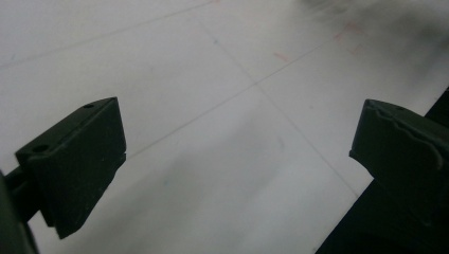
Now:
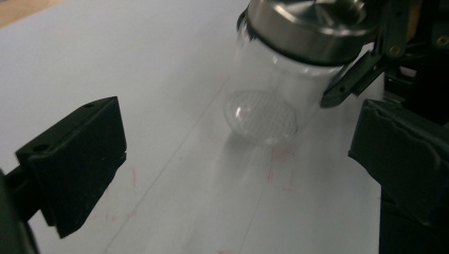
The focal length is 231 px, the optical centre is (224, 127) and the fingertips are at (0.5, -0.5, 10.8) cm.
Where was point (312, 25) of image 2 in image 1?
out of view
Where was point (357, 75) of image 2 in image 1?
out of view
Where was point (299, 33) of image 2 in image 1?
out of view
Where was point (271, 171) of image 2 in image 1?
[340, 35]
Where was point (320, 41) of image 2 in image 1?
out of view
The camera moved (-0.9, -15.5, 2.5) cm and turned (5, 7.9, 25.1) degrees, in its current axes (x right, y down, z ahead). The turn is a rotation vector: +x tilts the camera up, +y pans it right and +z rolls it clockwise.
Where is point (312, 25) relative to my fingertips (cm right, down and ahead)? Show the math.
In image 1: out of view, so can't triangulate
Estimated depth: about 12.5 cm
Right of the camera = (x - centre x) * depth / focal length = (312 - 224) * 12.5 / 231 = 4.8 cm
Down from the camera = (y - centre y) * depth / focal length = (25 - 127) * 12.5 / 231 = -5.5 cm
Offset = (right, down, depth) - fingertips = (4.8, -5.5, 12.5) - (0.5, -0.5, 10.8) = (4.3, -5.0, 1.7) cm
Between the fingers? no
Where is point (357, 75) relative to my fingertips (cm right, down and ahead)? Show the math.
In image 1: out of view, so can't triangulate
Estimated depth: about 14.9 cm
Right of the camera = (x - centre x) * depth / focal length = (357 - 224) * 14.9 / 231 = 8.6 cm
Down from the camera = (y - centre y) * depth / focal length = (75 - 127) * 14.9 / 231 = -3.4 cm
Offset = (right, down, depth) - fingertips = (8.6, -3.4, 14.9) - (0.5, -0.5, 10.8) = (8.1, -2.9, 4.1) cm
Between the fingers? no
